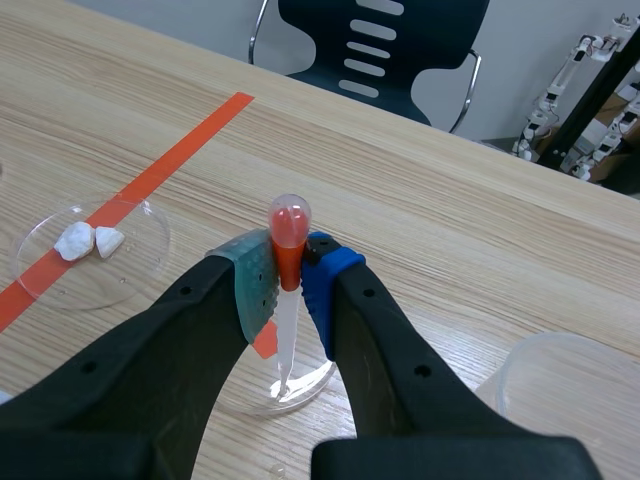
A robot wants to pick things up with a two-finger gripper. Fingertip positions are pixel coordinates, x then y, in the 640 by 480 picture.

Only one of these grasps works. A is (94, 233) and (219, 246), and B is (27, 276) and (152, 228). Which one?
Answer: B

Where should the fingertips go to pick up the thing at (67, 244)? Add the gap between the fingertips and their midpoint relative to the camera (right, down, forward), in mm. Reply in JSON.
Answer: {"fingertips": [[22, 243], [155, 255]], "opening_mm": 83, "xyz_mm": [-152, 7, 250]}

